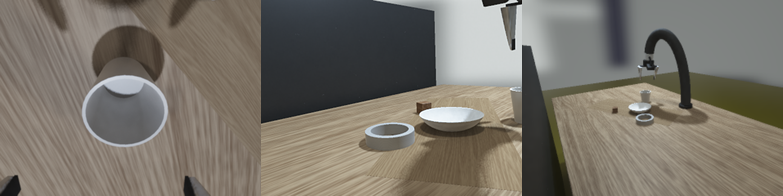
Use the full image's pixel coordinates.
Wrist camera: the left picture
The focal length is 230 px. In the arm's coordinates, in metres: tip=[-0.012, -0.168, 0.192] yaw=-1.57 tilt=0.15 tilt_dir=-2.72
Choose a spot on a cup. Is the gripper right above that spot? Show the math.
Cup: pixel (124, 105)
Where the gripper would land: (109, 70)
Offset right in the image ~ 0.016 m
Offset up in the image ~ -0.040 m
Image right, in the arm's axes = (cos(yaw), sin(yaw)) = (cos(-1.57), sin(-1.57)) = (0.001, -1.000)
Image up, in the arm's axes = (-sin(yaw), cos(yaw)) = (1.000, 0.001)
Move = offset right * image right + offset up * image up = 0.016 * (0.001, -1.000) + (-0.040) * (1.000, 0.001) = (-0.040, -0.016) m
Goal = tip + move = (-0.012, -0.168) + (-0.040, -0.016) = (-0.052, -0.184) m
Distance to move = sqrt((-0.040)**2 + (-0.016)**2) = 0.043 m
Lined up (within 0.02 m)? 0.043 >= 0.02, so no
